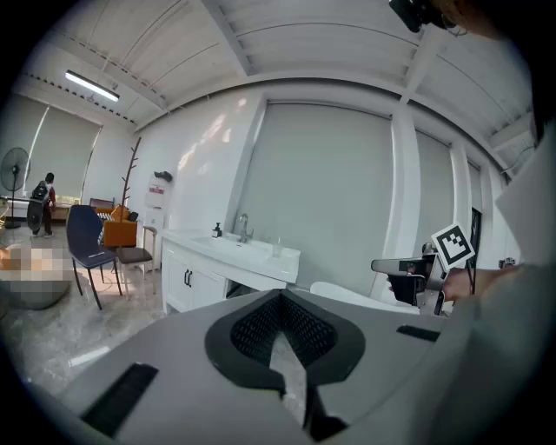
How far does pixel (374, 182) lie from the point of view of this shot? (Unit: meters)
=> 1.12 m
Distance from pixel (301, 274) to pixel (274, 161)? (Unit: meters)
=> 1.22 m
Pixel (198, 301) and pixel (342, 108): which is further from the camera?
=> Pixel (342, 108)
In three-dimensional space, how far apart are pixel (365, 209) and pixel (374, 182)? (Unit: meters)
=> 0.31 m
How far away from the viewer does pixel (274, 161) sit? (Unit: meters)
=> 1.37 m
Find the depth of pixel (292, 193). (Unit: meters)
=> 1.30 m
